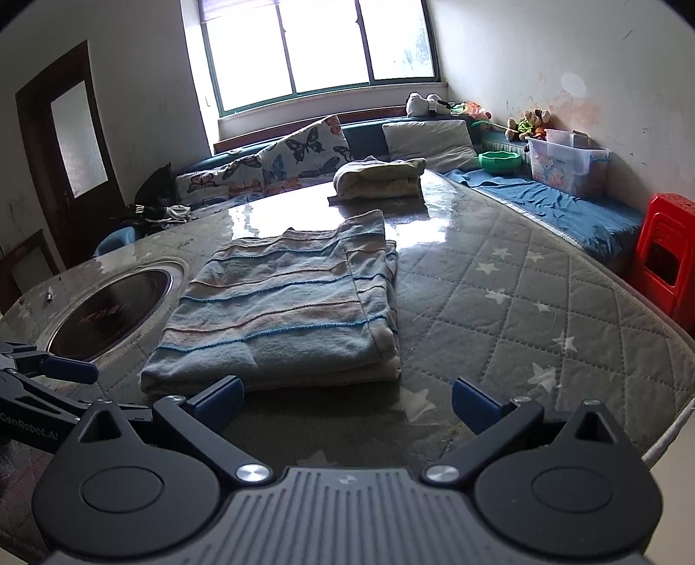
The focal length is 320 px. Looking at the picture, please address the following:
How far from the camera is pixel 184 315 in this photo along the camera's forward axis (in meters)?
0.28

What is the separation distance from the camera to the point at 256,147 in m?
2.04

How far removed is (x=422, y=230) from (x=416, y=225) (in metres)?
0.02

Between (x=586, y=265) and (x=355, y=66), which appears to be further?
(x=355, y=66)

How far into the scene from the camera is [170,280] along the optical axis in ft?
1.43

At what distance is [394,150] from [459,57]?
1343 mm

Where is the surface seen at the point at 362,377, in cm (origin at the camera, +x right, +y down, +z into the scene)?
(1.0, 4.8, 20.1)

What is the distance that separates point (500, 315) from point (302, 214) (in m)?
0.40

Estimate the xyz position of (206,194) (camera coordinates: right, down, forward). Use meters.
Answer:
(-0.956, -0.723, 1.950)

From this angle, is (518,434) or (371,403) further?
(371,403)

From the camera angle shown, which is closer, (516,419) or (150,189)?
(516,419)

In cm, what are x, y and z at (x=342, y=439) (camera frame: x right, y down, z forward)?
(-0.3, 8.2, 18.1)

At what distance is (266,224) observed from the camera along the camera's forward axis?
0.55 meters

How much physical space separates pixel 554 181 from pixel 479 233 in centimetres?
151.0

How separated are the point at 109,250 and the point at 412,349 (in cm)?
182.2

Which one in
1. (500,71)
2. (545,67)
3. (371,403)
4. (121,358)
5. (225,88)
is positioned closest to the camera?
(371,403)

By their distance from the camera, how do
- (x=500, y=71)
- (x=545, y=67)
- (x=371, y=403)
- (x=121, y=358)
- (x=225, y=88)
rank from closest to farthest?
(x=371, y=403)
(x=121, y=358)
(x=545, y=67)
(x=500, y=71)
(x=225, y=88)

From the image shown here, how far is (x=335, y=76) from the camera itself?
261.0 centimetres

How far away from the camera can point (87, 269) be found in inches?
23.91

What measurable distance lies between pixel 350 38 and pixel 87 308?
3288 millimetres

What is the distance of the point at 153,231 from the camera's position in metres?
1.60

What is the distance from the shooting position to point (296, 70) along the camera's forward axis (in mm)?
2530

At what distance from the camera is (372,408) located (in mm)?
198
